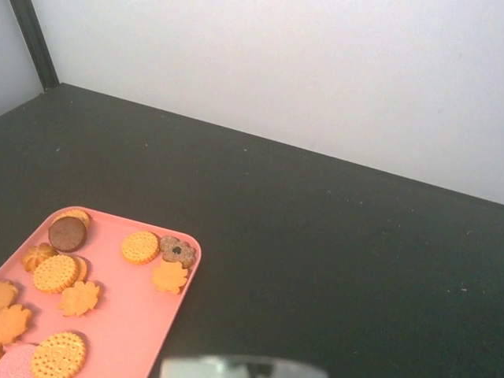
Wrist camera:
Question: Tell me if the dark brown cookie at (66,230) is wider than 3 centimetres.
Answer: Yes.

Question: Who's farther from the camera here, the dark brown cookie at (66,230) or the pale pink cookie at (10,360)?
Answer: dark brown cookie

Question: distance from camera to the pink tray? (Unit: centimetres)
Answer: 35.4

